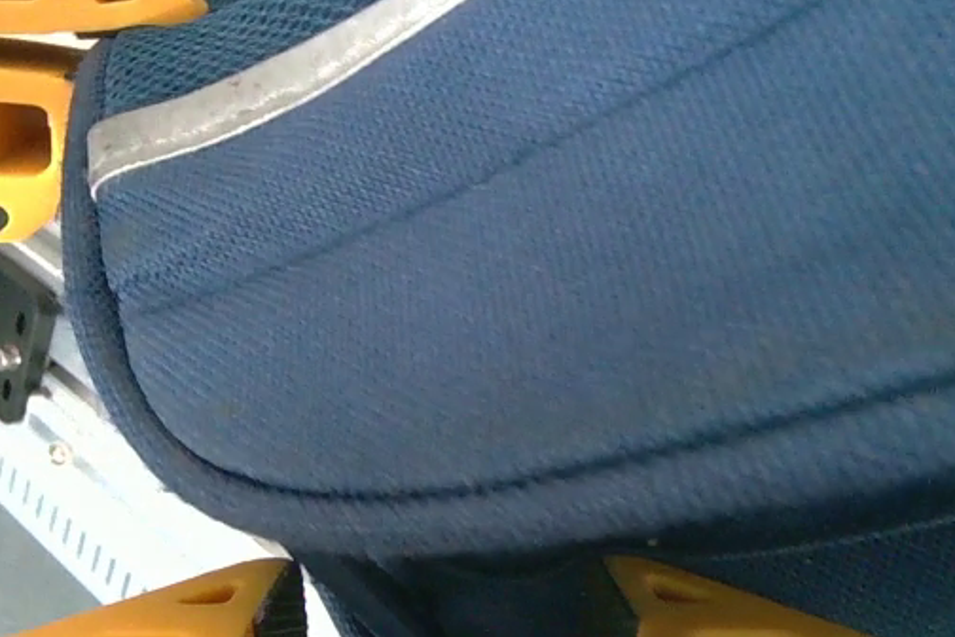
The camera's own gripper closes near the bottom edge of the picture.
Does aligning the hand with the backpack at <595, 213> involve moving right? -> yes
